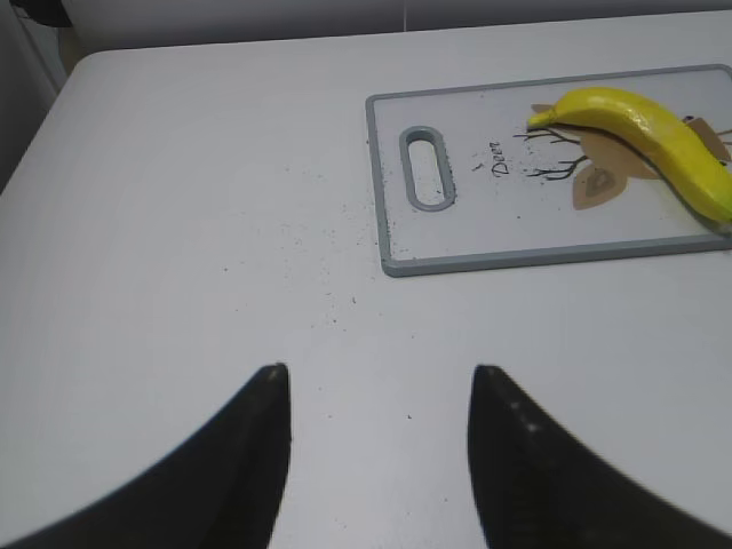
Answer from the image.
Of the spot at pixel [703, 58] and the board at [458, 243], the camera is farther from the spot at pixel [703, 58].
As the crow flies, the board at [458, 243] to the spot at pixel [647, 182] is seventeen centimetres.
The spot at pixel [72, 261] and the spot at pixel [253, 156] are eighteen centimetres apart.
